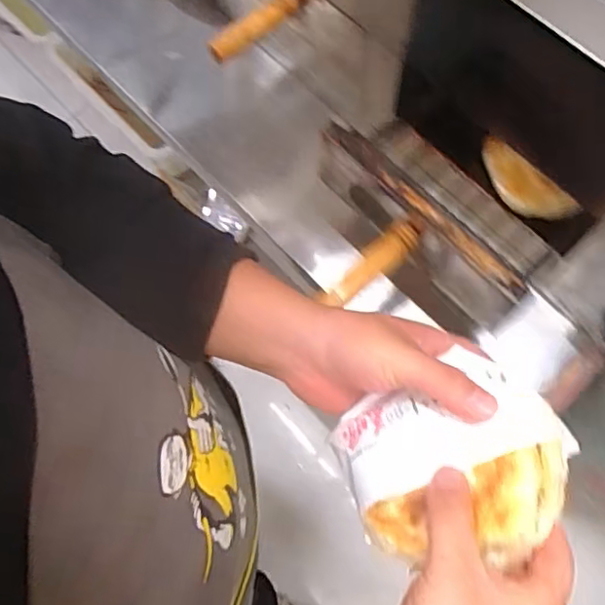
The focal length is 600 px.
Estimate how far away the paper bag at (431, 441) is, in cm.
36.4
